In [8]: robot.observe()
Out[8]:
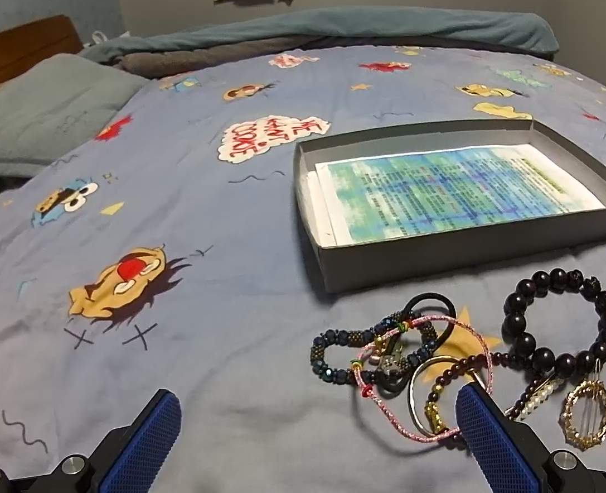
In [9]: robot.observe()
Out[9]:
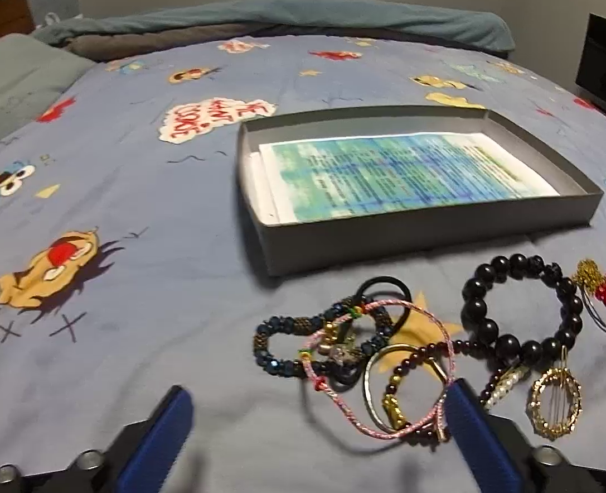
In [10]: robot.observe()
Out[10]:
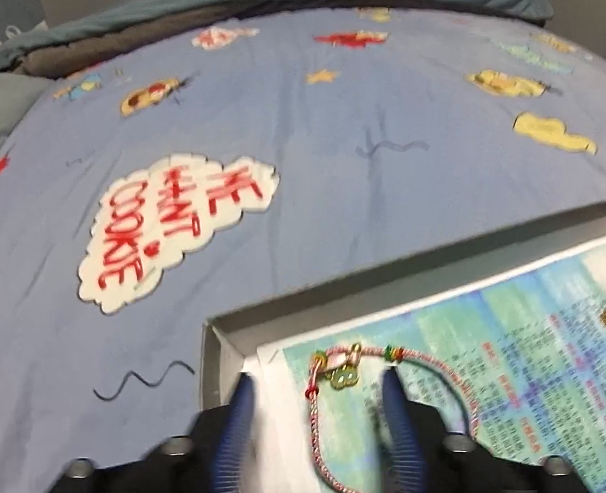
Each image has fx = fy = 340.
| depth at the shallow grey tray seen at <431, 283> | 0.155 m |
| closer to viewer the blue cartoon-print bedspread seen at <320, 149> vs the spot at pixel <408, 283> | the spot at pixel <408, 283> |
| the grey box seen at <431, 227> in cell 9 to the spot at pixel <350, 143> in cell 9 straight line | 0.174 m |
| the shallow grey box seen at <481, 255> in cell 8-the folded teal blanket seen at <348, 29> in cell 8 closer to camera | the shallow grey box |
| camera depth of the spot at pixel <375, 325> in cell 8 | 0.191 m |
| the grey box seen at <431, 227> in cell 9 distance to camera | 0.197 m |
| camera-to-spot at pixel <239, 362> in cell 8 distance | 0.182 m |
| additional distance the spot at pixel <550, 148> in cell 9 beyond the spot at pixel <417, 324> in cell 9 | 0.100 m |
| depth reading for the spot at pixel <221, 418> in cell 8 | 0.159 m |
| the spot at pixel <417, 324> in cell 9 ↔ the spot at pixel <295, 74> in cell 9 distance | 0.556 m |
